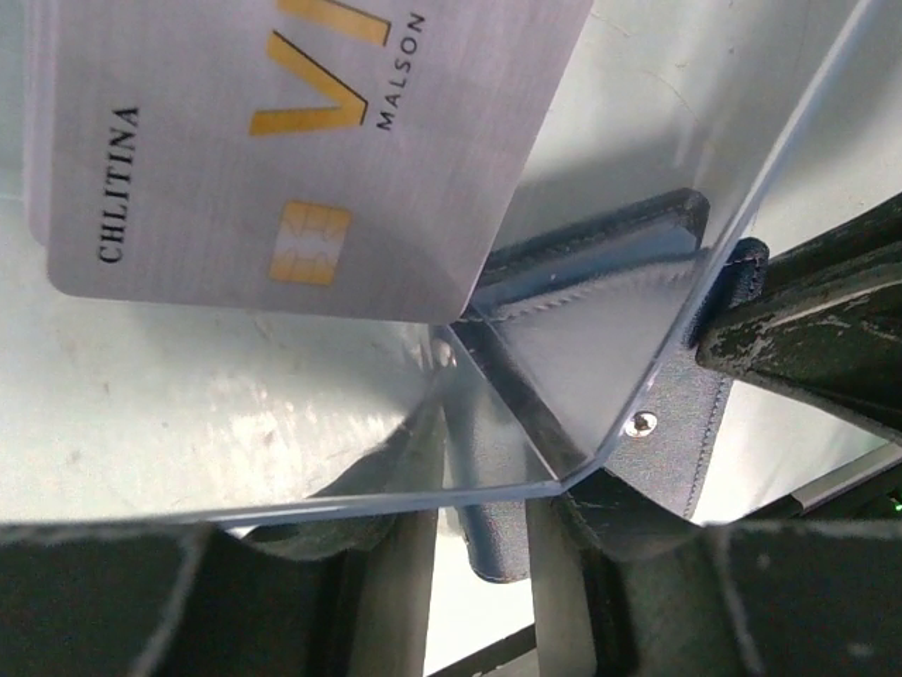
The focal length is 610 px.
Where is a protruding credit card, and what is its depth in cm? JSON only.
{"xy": [295, 134], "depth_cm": 8.3}
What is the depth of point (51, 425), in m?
0.107
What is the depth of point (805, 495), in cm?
32.2
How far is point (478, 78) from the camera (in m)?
0.091
